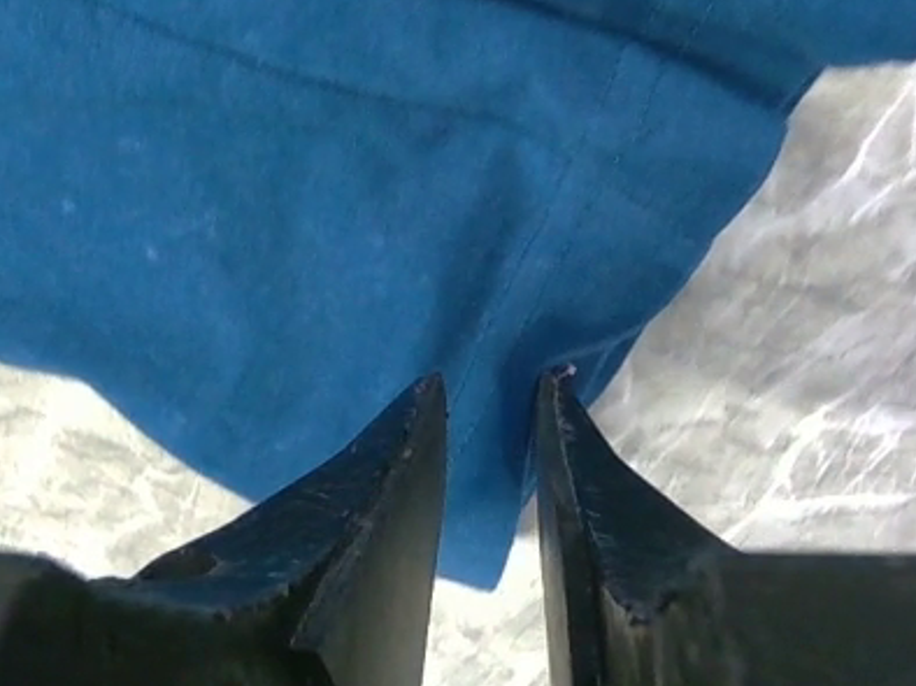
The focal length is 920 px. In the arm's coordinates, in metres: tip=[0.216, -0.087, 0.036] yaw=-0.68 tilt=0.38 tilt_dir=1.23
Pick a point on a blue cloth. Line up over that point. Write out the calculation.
Blue cloth: at (231, 80)
Spot straight below the gripper: (508, 325)
Error right in the image ≈ -0.047 m
Error up in the image ≈ 0.044 m
Image right, in the arm's axes = (cos(yaw), sin(yaw)) = (cos(-0.68), sin(-0.68)) = (0.778, -0.629)
Image up, in the arm's axes = (-sin(yaw), cos(yaw)) = (0.629, 0.778)
Move = error right × image right + error up × image up = -0.047 × (0.778, -0.629) + 0.044 × (0.629, 0.778) = (-0.009, 0.064) m
Target = tip + move = (0.216, -0.087) + (-0.009, 0.064) = (0.207, -0.023) m
Distance to move = √((-0.009)² + 0.064²) = 0.065 m
Already lined up (within 0.02 m)? 0.065 ≥ 0.02, so no
